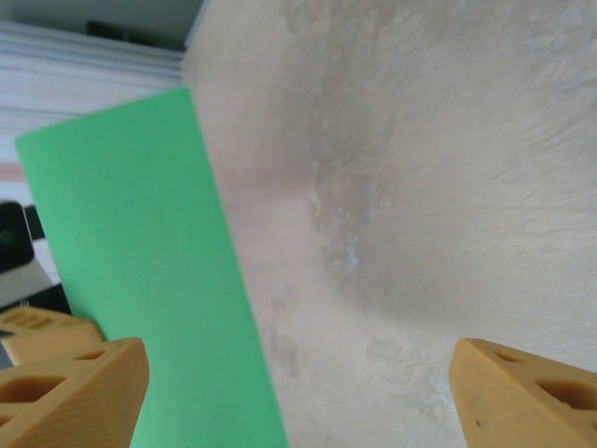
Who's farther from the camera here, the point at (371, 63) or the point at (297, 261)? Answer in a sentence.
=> Measured from the camera, the farther of the point at (371, 63) and the point at (297, 261) is the point at (297, 261).
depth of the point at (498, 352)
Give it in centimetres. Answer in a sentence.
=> From the lens, the point at (498, 352) is about 8.3 cm away.
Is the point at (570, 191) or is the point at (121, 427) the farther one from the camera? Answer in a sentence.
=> From the camera's viewpoint, the farther of the point at (570, 191) and the point at (121, 427) is the point at (570, 191).
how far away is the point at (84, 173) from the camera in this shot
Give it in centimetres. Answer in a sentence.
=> In this image, the depth of the point at (84, 173) is roughly 15.6 cm.
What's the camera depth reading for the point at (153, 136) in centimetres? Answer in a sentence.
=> The point at (153, 136) has a depth from the camera of 14.6 cm.
